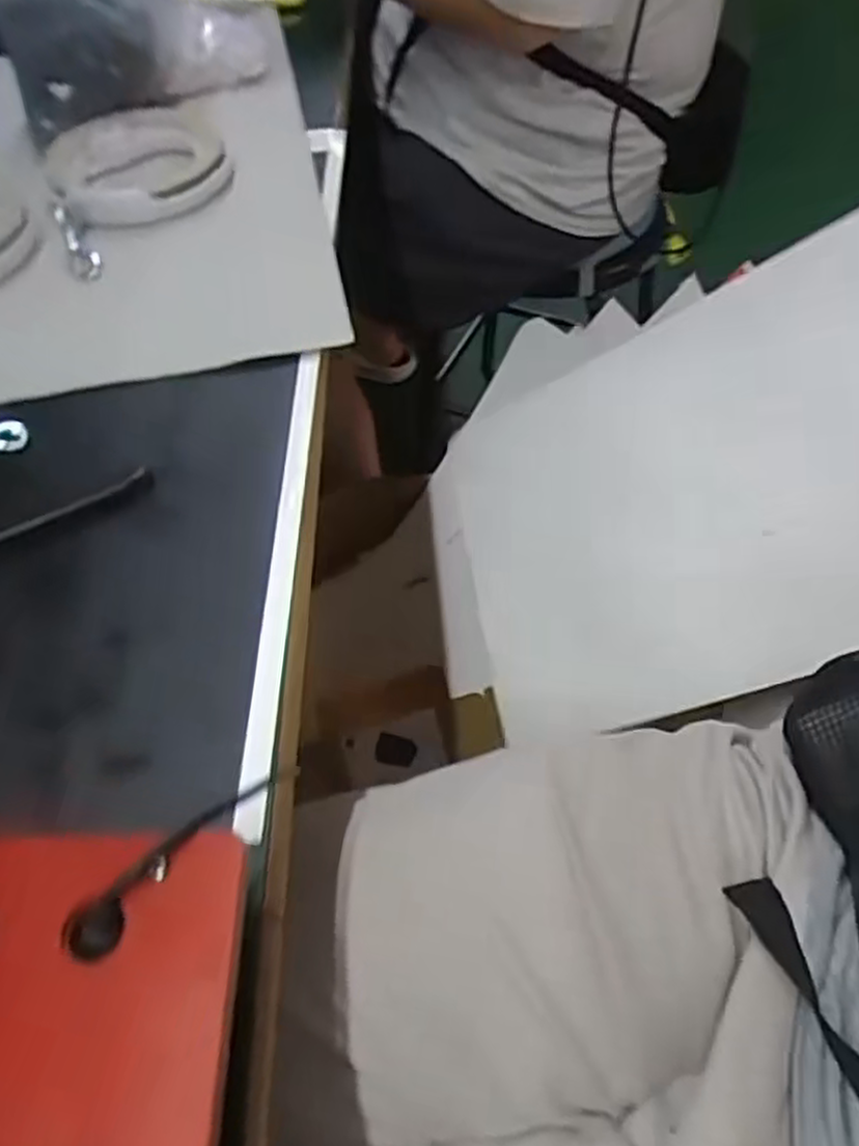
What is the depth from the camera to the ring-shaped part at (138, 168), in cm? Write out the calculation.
Opposite edges: (51, 189), (224, 144)
Physical span across the line of sight ≈ 12.9 cm
Apparent span = √((224 - 51)² + (189 - 144)²) = 179 px
Focal length ≈ 790 px
Depth = focal length × physical span / apparent span = 790 × 12.9 / 179 = 56.9 cm
